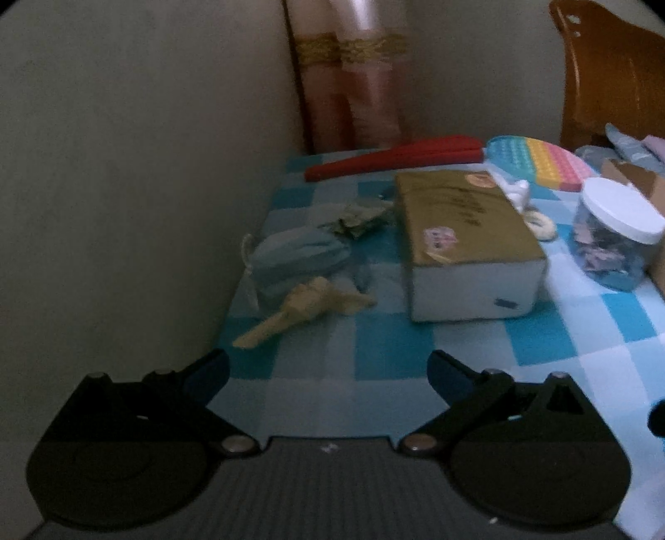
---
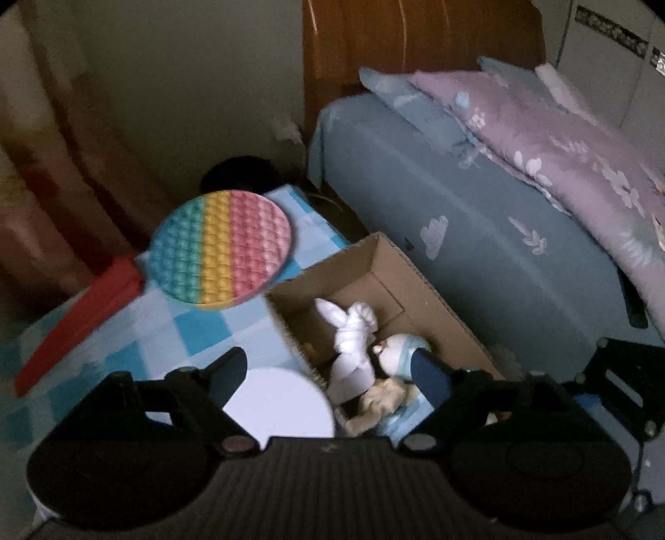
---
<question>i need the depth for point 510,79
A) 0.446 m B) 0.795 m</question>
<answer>B</answer>
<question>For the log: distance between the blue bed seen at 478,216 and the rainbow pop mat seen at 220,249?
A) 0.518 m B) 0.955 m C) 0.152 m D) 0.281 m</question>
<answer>A</answer>
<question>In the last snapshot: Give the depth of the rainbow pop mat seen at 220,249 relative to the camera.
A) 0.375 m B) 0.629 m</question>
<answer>A</answer>
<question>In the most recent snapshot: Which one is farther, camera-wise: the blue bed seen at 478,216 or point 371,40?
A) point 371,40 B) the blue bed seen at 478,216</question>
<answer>A</answer>
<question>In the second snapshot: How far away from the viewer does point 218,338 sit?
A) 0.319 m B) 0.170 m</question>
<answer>A</answer>
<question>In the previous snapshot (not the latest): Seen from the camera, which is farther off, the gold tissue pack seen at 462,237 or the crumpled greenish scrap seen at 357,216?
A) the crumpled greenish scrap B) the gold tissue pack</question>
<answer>A</answer>
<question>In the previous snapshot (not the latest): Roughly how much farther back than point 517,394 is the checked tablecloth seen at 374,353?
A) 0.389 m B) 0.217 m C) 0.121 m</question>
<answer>C</answer>
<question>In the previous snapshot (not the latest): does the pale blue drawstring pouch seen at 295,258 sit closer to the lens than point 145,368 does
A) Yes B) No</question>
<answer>B</answer>
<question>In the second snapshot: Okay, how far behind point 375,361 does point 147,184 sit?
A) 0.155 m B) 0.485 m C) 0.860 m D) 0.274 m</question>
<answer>B</answer>
